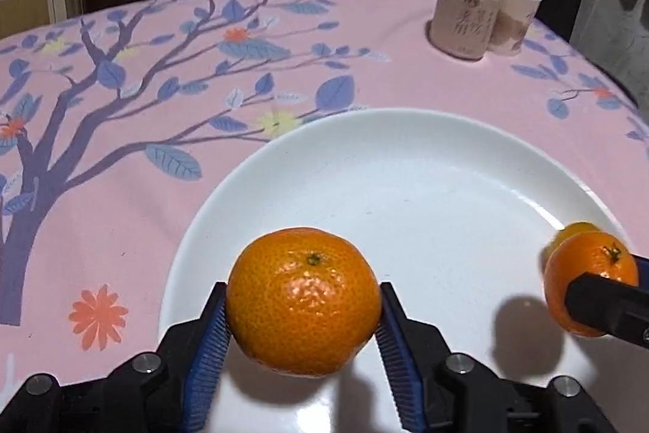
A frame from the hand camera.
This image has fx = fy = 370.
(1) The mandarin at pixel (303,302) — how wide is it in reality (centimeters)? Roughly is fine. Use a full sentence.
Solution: Edge to edge, the mandarin at pixel (303,302) spans 5 cm.
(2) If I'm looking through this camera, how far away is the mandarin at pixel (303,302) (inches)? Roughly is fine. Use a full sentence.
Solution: The mandarin at pixel (303,302) appears at a camera distance of 4 in.
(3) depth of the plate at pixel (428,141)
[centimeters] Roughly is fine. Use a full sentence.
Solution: The depth of the plate at pixel (428,141) is 22 cm.
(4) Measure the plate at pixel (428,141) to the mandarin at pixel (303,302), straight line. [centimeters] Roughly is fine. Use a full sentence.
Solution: From the plate at pixel (428,141) to the mandarin at pixel (303,302) it is 16 cm.
